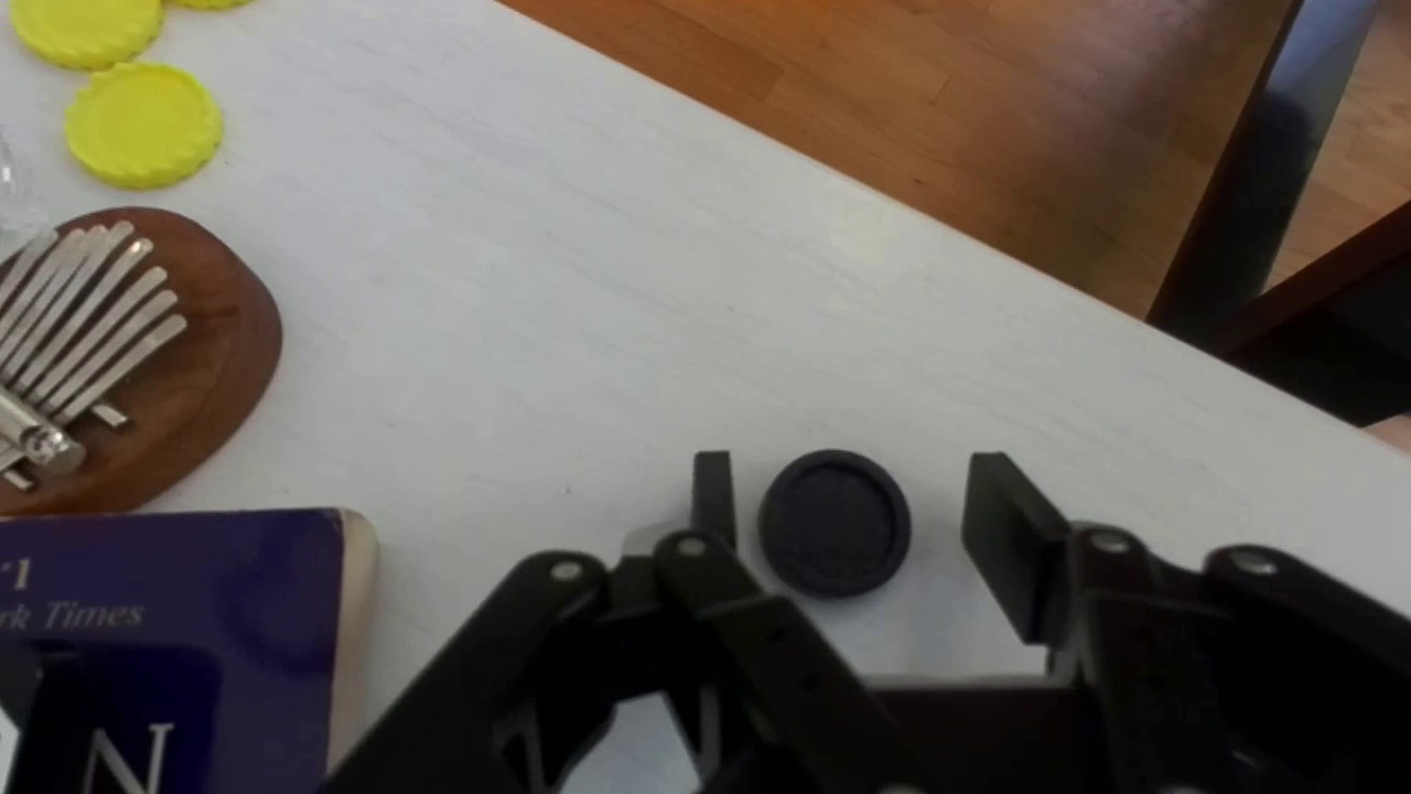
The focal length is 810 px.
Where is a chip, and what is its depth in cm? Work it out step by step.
Location: (836, 525)
Edges: (758, 524), (911, 524)
Size in pixels = 911 - 758 = 153 px
Real size ~ 3.2 cm
Distance = focal length * real size / size in pixels = 810 * 3.2 / 153 = 16.9 cm
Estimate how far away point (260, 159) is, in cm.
19.2
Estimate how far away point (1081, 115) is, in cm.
111.3
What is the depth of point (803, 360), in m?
0.186
